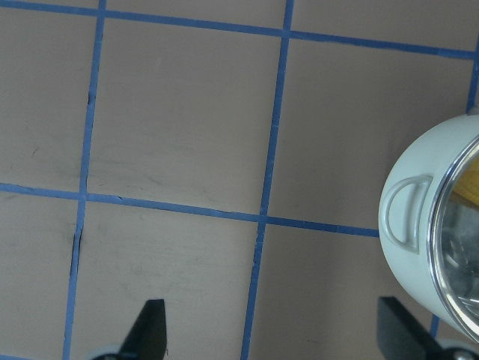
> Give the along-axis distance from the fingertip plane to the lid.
0.242 metres
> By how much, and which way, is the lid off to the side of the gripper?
right 0.237 metres
